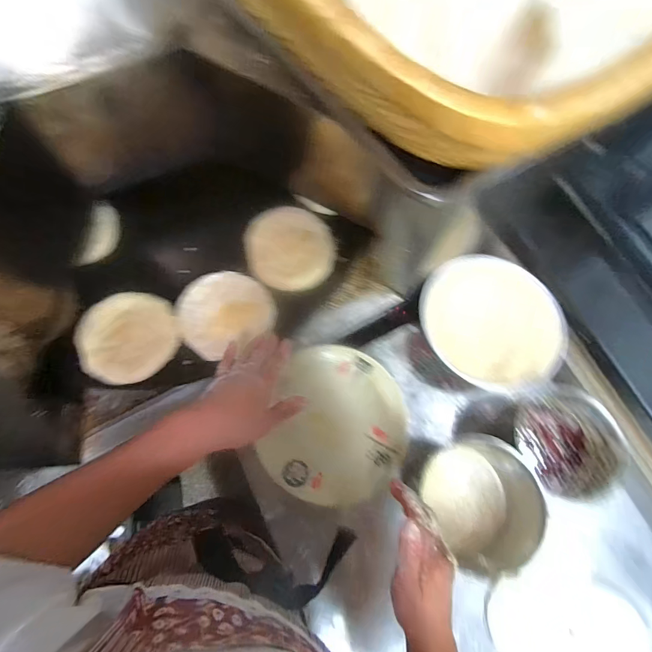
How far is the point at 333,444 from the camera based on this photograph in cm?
63.7

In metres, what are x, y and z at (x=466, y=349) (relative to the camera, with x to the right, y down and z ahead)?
(0.235, 0.040, 0.625)

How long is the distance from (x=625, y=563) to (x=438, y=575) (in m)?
0.453

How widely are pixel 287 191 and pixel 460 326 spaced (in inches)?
14.62

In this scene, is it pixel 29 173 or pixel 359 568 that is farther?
pixel 359 568

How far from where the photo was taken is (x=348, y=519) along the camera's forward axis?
0.609 meters

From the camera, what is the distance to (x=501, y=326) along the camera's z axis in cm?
63.1

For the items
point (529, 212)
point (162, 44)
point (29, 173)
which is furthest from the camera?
point (529, 212)

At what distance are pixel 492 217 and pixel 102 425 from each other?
0.779 metres

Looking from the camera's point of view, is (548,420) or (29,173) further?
(548,420)

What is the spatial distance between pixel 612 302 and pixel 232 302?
648mm

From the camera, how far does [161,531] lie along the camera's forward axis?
0.536 meters

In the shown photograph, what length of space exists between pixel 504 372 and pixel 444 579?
1.183 feet

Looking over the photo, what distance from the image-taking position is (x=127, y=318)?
0.562m

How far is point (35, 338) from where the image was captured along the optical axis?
1.530 ft

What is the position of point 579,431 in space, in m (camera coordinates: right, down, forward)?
(0.417, 0.175, 0.613)

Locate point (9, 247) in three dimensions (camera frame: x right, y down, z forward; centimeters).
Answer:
(-43.2, -10.7, 50.1)

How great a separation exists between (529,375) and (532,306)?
11.8cm

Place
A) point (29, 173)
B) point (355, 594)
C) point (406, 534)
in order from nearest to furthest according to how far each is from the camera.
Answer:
point (406, 534) → point (29, 173) → point (355, 594)

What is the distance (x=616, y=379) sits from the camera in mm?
627

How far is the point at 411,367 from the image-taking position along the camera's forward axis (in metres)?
0.683

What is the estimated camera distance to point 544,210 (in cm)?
68.8

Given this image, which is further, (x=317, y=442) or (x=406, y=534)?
(x=317, y=442)
